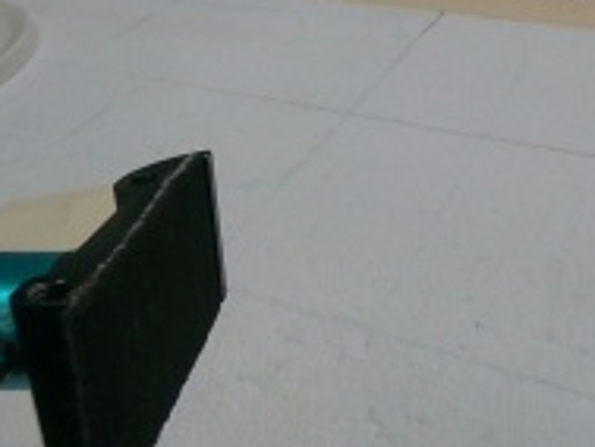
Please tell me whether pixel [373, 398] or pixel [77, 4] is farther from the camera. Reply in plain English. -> That's pixel [77, 4].
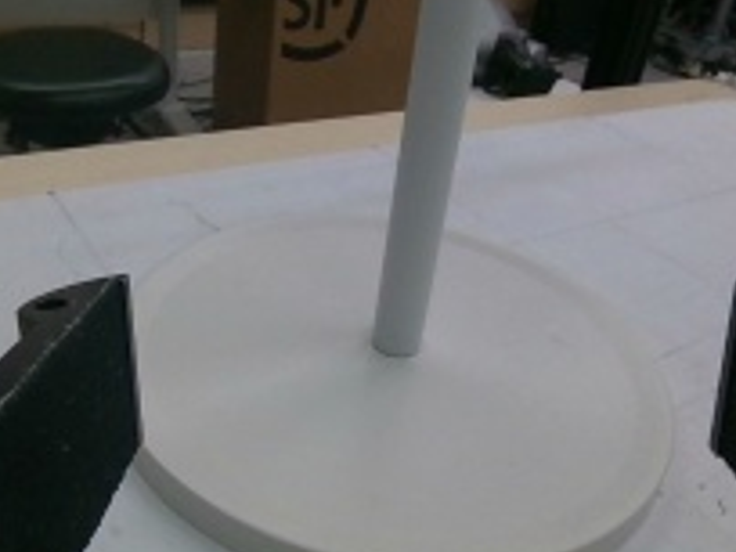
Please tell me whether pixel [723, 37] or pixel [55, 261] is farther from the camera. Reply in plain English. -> That's pixel [723, 37].
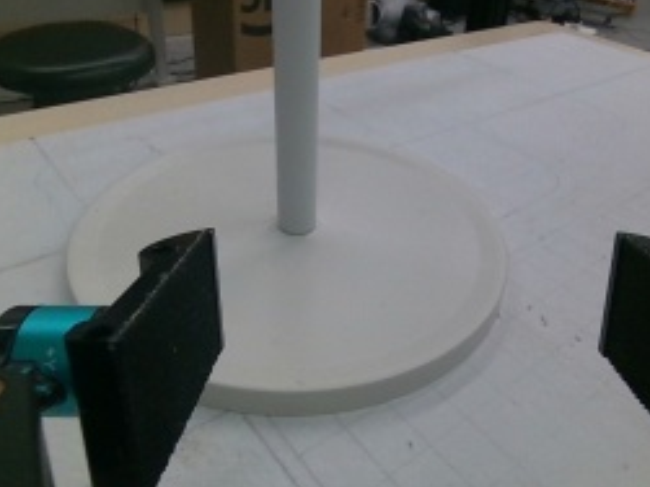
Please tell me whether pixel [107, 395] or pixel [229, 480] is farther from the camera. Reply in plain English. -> That's pixel [229, 480].
